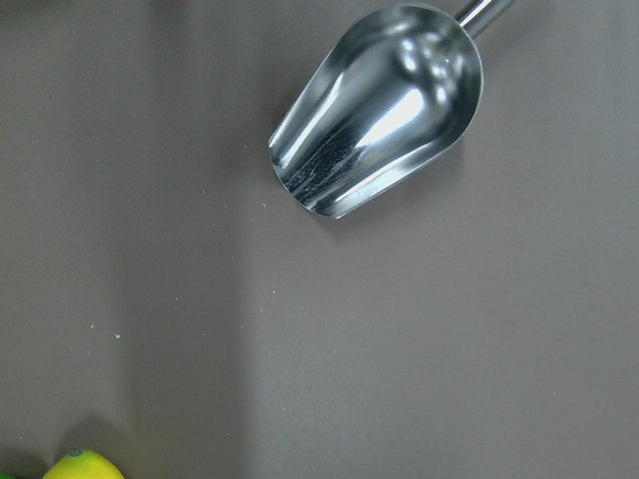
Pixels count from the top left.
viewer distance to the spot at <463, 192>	33.0 centimetres
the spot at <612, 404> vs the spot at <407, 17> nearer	the spot at <407, 17>
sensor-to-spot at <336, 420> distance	34.0 centimetres
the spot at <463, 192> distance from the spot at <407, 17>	12.3 centimetres
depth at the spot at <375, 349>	33.7 centimetres
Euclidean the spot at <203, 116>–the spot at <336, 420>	24.1 centimetres
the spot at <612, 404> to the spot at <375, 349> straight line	18.0 centimetres
